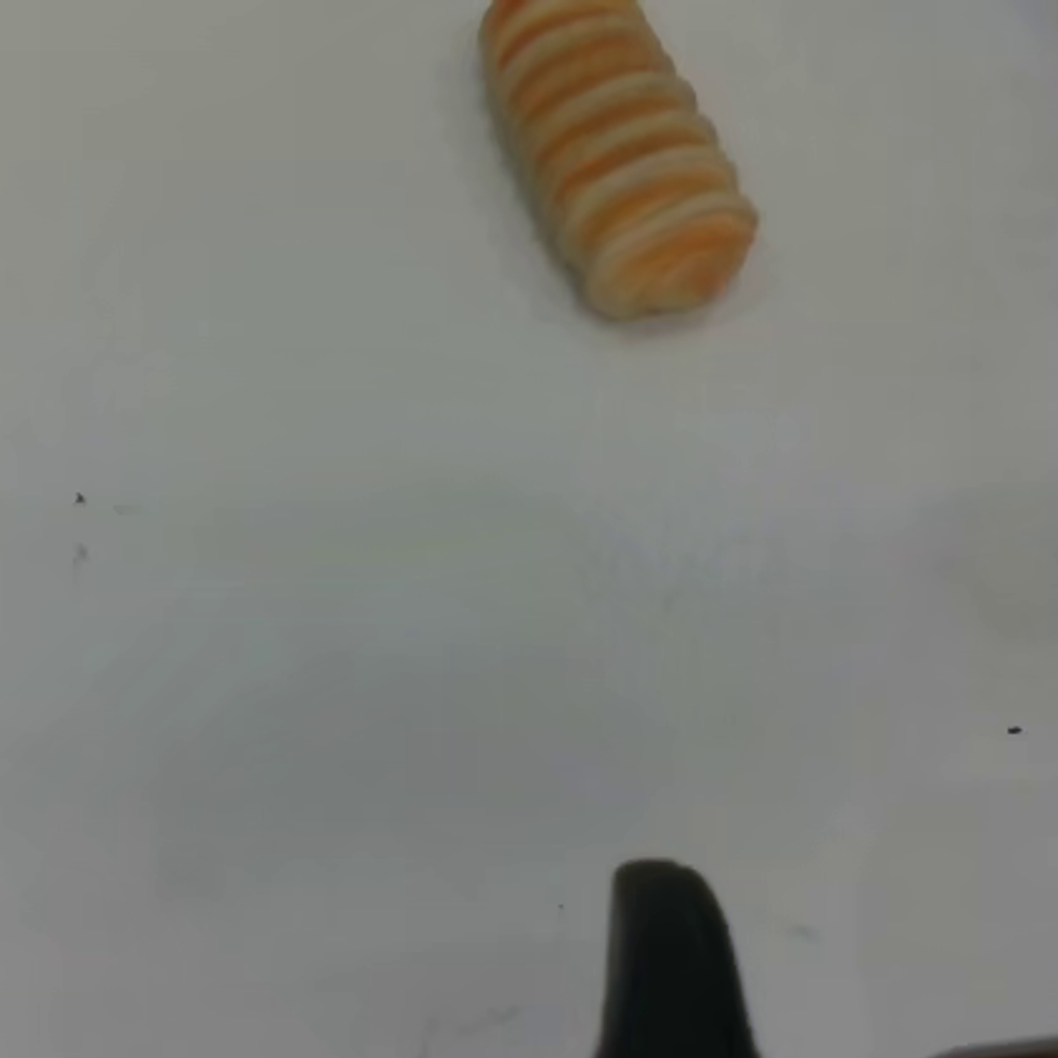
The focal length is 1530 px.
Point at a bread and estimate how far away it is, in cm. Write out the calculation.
Position in the image: (642, 207)
Edges: (530, 189), (694, 101)
Span in the image = √((694 − 530)² + (189 − 101)²) = 186 px
Real span ≈ 6.1 cm
Depth = focal length × real span / span in the image = 1530 × 6.1 / 186 = 50.2 cm
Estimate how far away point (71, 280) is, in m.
0.546
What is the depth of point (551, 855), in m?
0.439
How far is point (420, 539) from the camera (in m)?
0.490
